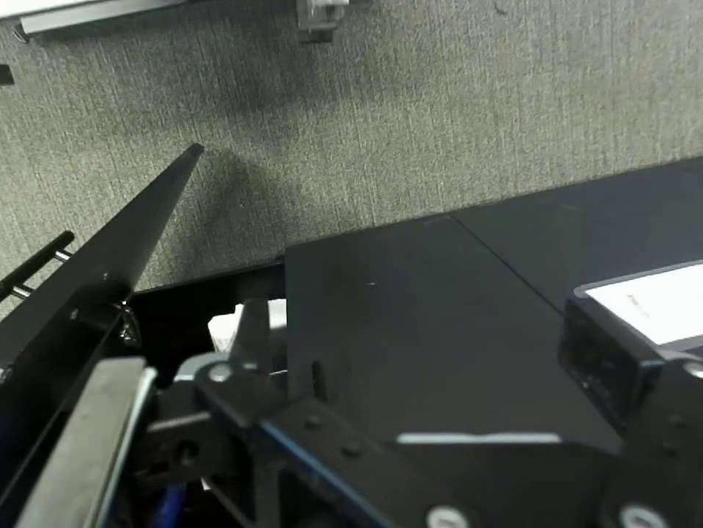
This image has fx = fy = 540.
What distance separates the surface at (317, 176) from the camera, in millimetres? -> 1103 millimetres, roughly.
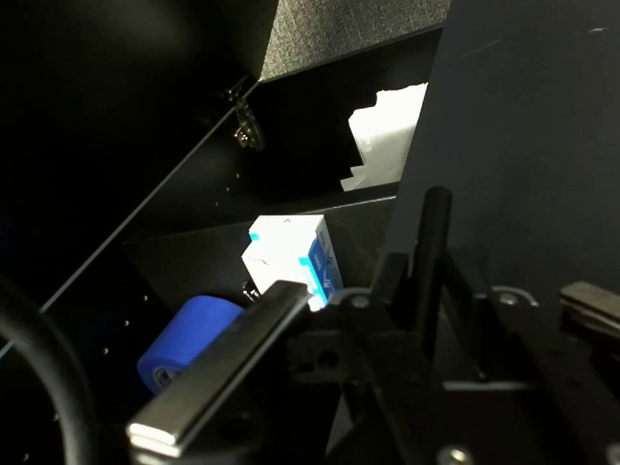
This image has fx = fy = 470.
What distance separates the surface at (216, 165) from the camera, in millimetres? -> 632 millimetres, roughly.
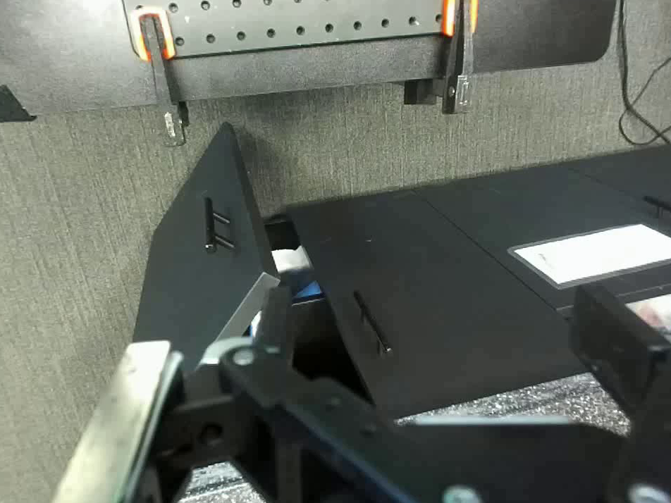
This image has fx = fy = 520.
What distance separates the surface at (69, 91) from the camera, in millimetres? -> 440 millimetres, roughly.
